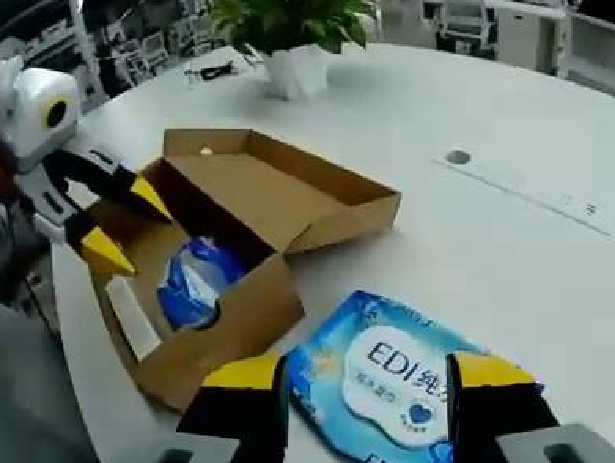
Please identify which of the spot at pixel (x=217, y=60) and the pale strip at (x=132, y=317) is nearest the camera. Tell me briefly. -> Should be the pale strip at (x=132, y=317).
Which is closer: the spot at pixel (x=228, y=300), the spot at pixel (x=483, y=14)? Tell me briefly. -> The spot at pixel (x=228, y=300), it seems.
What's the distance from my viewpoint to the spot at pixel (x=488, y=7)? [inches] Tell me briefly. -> About 85.6 inches from the camera.
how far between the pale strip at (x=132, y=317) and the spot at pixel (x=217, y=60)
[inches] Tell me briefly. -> Around 54.7 inches, point to point.
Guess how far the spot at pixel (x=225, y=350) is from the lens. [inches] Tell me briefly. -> About 10.0 inches from the camera.
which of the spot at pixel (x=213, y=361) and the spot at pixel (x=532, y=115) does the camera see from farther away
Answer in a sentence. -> My answer is the spot at pixel (x=532, y=115).
